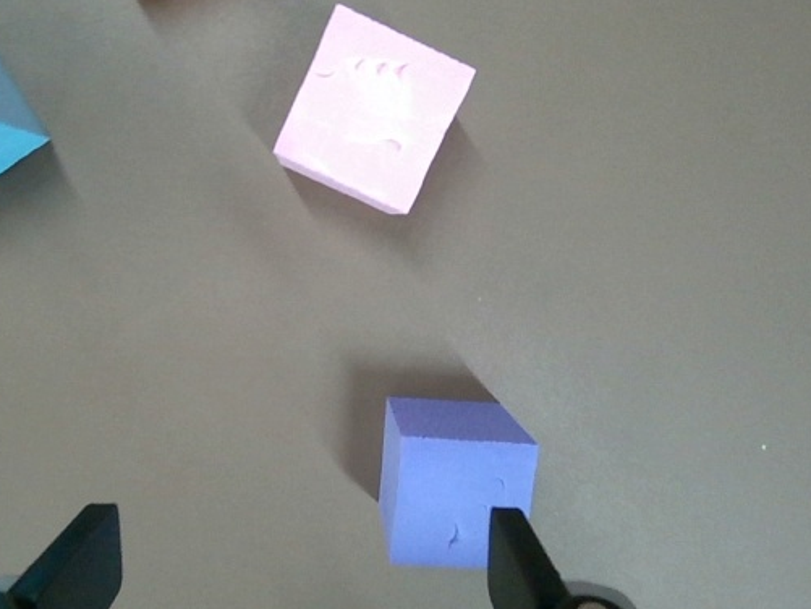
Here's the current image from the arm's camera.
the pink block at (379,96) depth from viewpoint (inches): 9.6
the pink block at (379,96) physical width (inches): 2.3
